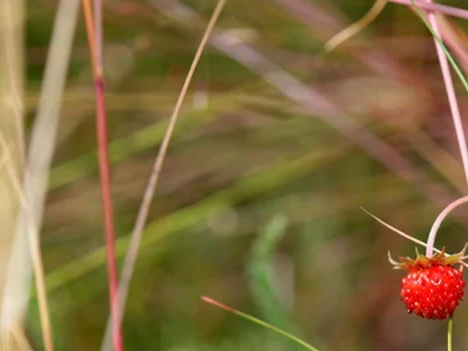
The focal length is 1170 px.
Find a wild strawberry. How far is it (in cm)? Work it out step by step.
Location: (432, 284)
Edge pixels: (430, 256), (436, 319)
Span in the image = sqrt((436 - 430)**2 + (319 - 256)**2) = 63 px
Real span ~ 1.2 cm
Distance from the camera = focal length * real span / span in the image = 1170 * 1.2 / 63 = 22.3 cm
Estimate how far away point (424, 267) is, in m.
0.223
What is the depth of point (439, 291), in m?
0.215
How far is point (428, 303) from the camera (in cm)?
21.6
